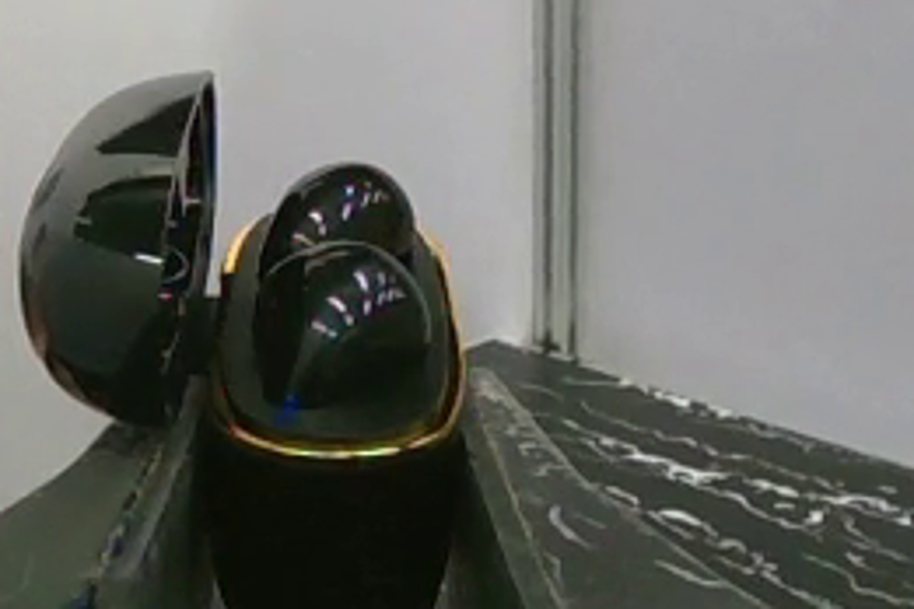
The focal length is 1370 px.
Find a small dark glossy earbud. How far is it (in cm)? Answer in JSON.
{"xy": [344, 323], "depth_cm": 12.0}
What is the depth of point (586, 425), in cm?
94.5
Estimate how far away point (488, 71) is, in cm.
104.7
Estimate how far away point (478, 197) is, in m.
1.07
